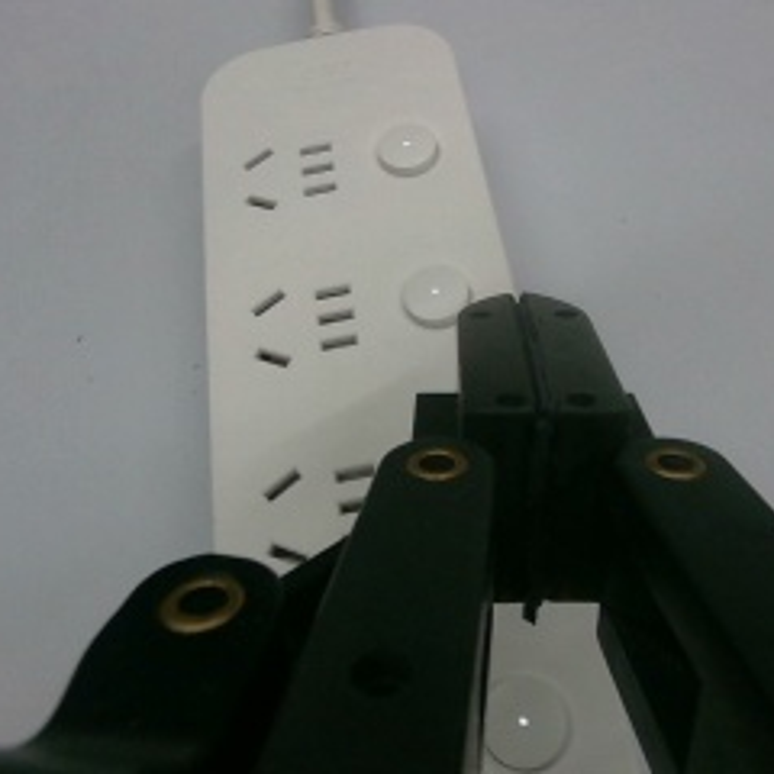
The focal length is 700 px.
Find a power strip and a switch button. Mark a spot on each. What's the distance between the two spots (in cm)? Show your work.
Power strip: pixel (340, 243), depth ≈ 16.0 cm
Switch button: pixel (430, 295), depth ≈ 15.0 cm
Offset across the image ≈ 2.5 cm
Depth offset = 16.0 − 15.0 = 1.0 cm
Total distance = √(offset across the image² + depth offset²) = √(2.5² + 1.0²) = 2.7 cm
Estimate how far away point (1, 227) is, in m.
0.211
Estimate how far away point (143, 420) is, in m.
0.179
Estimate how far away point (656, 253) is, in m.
0.191
